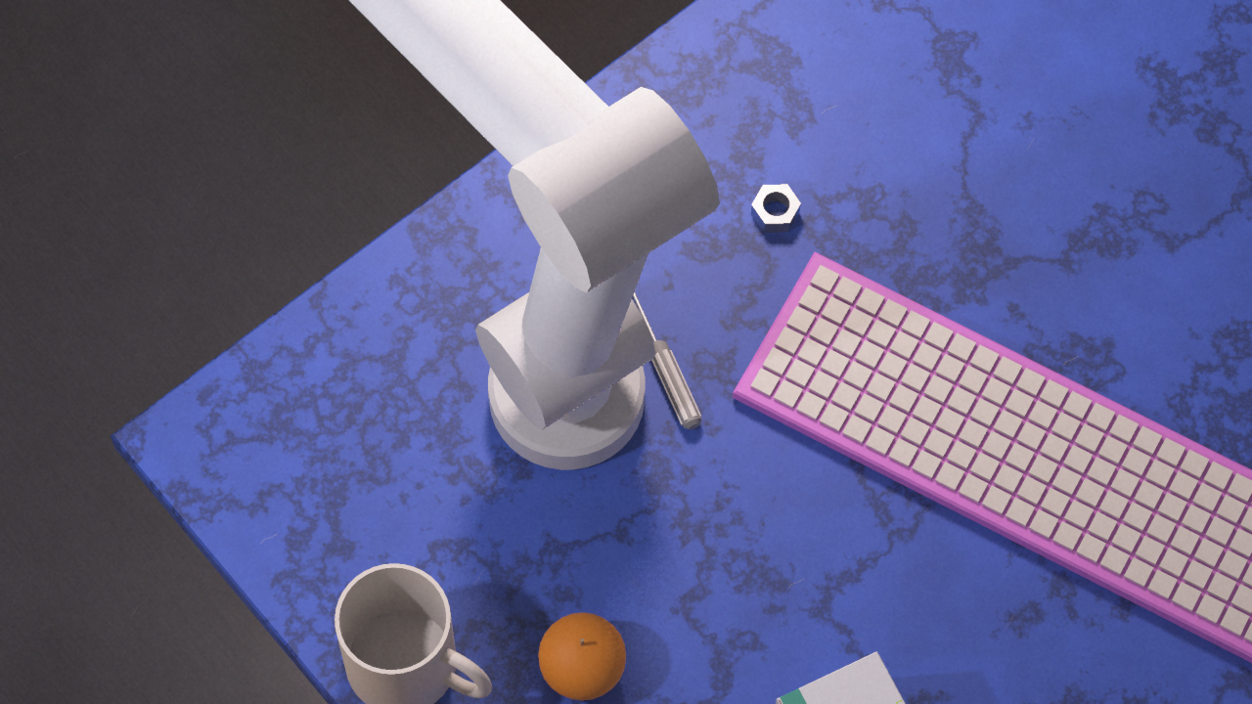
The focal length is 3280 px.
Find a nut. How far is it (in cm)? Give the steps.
Position in the image: (776, 196)
Edges: (751, 208), (799, 208)
Apparent size = 799 - 751 = 48 px
Actual size ≈ 3.6 cm
Distance from the camera = focal length * actual size / apparent size = 3280 * 3.6 / 48 = 246.0 cm
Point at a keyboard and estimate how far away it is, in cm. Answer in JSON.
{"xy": [1012, 448], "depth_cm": 239.1}
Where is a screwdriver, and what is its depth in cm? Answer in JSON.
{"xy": [673, 379], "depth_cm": 241.2}
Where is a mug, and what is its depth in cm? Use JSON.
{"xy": [401, 638], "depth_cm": 234.6}
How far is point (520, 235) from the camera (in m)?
2.47
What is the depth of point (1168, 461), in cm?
238.9
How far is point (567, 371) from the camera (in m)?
2.27
